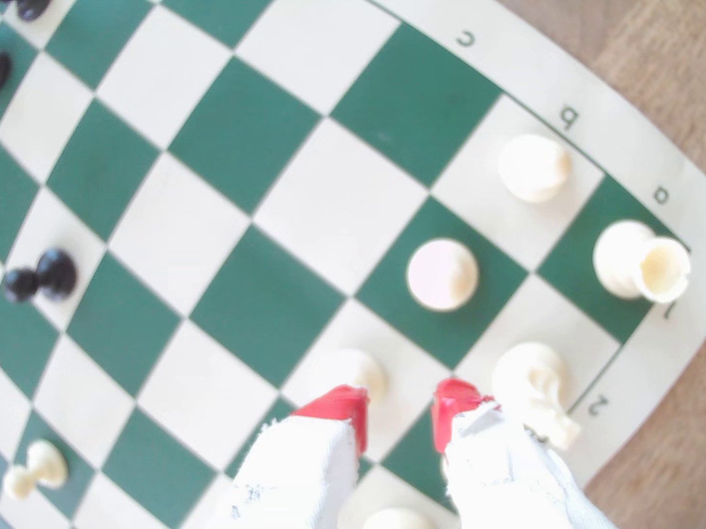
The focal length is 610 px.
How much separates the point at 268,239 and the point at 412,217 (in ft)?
0.139

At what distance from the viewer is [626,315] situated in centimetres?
16.3

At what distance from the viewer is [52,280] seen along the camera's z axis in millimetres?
179

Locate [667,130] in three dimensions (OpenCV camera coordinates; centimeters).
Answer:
(9.5, -4.2, 15.7)

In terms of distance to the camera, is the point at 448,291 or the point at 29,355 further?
the point at 29,355

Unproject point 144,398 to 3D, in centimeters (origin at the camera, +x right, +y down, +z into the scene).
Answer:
(-7.0, 4.5, 18.8)

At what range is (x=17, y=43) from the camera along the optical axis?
0.609 ft

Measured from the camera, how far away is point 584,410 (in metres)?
0.168

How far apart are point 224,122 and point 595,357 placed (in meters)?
0.132

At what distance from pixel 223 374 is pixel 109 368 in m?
0.044

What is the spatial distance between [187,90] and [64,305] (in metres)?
0.086

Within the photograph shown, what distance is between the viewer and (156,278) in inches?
7.22

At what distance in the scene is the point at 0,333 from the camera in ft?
0.644

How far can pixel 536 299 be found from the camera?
16.7 cm

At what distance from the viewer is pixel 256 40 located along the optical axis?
17.3 centimetres

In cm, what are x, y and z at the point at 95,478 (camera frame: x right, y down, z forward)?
(-9.8, 8.0, 19.5)

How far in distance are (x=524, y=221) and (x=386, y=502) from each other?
97 mm

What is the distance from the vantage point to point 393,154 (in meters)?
0.170

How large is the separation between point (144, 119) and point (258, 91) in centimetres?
4.0

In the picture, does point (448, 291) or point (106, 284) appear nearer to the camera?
point (448, 291)
